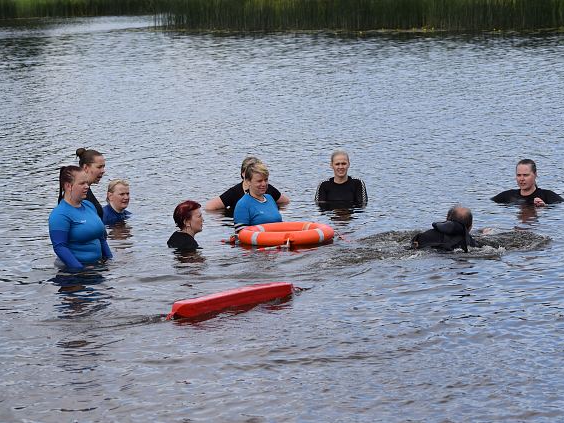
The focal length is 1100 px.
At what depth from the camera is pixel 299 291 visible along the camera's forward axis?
12390 millimetres

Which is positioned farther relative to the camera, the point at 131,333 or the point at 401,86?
the point at 401,86

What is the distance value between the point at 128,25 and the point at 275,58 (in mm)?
20889

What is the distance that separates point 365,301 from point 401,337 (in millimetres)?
1328

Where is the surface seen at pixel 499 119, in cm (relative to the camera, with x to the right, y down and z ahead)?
(517, -218, 2623)

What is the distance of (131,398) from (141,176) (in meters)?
12.1

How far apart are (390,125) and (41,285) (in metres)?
14.7

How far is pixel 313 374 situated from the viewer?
970 centimetres

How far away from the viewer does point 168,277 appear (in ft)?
43.7

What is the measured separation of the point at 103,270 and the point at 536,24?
106 feet

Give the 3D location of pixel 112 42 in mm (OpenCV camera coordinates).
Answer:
(-7652, -7630, 49885)

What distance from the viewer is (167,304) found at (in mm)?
12056

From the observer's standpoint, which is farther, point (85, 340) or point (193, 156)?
point (193, 156)

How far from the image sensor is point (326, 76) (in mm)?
35779

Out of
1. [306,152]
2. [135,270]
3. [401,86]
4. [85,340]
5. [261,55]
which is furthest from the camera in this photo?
[261,55]

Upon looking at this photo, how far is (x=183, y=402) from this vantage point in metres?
9.18

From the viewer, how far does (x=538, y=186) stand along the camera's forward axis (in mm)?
18775

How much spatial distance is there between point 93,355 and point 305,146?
1409 cm

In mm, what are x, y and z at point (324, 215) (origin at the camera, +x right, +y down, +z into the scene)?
(655, 62, 17030)

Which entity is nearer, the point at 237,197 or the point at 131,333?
the point at 131,333

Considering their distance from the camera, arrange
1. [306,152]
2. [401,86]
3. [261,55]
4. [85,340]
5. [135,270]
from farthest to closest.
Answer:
[261,55] → [401,86] → [306,152] → [135,270] → [85,340]

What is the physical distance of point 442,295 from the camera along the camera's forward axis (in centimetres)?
1206

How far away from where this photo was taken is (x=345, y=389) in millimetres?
9335
